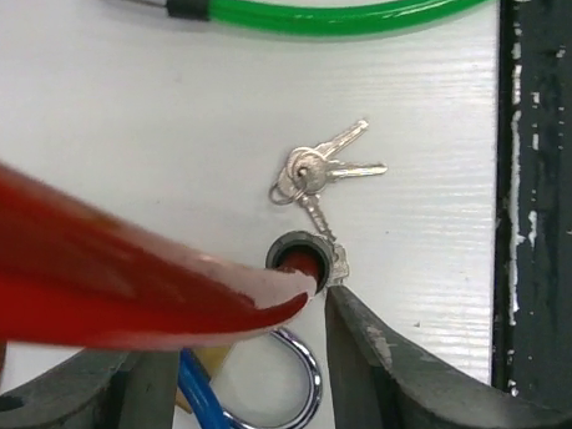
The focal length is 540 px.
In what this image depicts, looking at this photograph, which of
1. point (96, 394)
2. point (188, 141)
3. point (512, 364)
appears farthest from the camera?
point (188, 141)

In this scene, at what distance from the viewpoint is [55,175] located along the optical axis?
28.0cm

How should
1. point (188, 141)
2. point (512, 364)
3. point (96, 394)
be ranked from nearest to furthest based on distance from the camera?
point (96, 394)
point (512, 364)
point (188, 141)

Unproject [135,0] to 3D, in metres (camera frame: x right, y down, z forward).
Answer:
(-0.074, -0.104, 0.261)

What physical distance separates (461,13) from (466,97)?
39 millimetres

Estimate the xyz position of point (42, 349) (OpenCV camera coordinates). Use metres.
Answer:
(-0.130, 0.072, 0.279)

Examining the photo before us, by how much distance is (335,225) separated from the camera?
258 mm

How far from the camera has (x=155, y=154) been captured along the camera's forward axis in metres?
0.27

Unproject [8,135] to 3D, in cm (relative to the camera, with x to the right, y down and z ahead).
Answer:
(-15.1, -4.3, 28.5)

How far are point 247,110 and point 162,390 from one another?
175 millimetres

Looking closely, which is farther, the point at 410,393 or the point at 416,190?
the point at 416,190

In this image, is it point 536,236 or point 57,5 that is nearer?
point 536,236

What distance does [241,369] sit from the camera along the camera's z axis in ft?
0.86

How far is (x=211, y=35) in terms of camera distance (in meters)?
0.27

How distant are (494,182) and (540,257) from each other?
0.127 feet

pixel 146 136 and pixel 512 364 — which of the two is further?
pixel 146 136

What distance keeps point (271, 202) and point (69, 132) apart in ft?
0.38

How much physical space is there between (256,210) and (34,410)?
199 mm

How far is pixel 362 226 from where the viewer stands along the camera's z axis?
256 mm

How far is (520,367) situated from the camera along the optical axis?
0.24m

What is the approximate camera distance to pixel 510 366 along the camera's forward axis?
0.24 m

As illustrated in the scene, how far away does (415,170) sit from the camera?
0.25 metres

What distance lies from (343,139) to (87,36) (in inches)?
5.68
